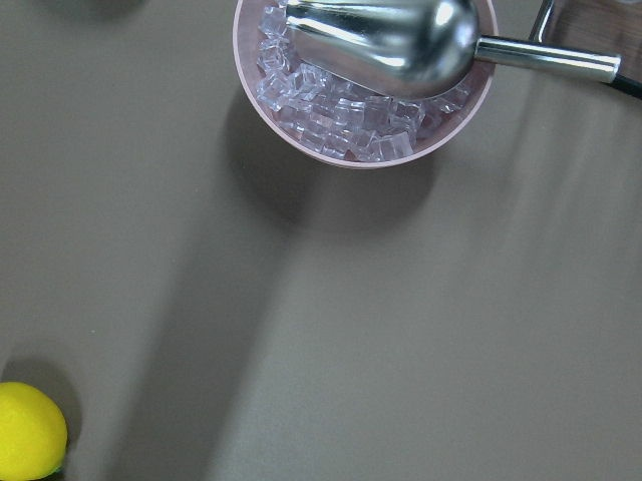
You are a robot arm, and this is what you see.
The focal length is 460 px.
Quick one: depth of the spot at pixel x=118, y=441?
(1) 58.7 cm
(2) 28.1 cm
(3) 40.6 cm
-> 3
Quick one: depth of the spot at pixel x=304, y=214?
(1) 83.4 cm
(2) 42.6 cm
-> 2
Quick one: depth of the spot at pixel x=186, y=292?
(1) 81.0 cm
(2) 302.9 cm
(3) 156.6 cm
(4) 41.9 cm
-> 4
